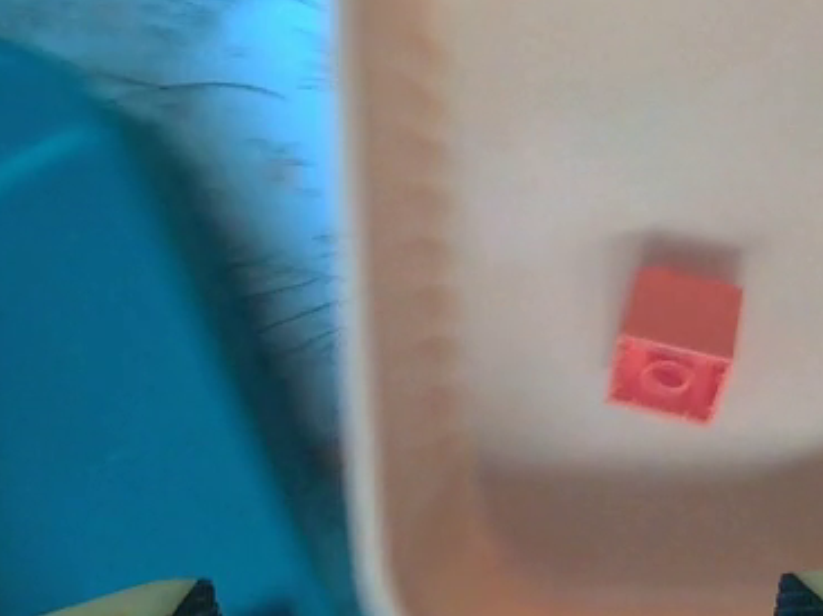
Question: With fingers that open to 6 cm, is the orange lego near (678, 328) narrow enough for the gripper to close around it? Answer in JSON.
Answer: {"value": true}

Question: Within the camera frame, is the orange container near (694, 10) situated up or down from the orange lego near (678, 328)? Answer in JSON.
Answer: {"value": "up"}

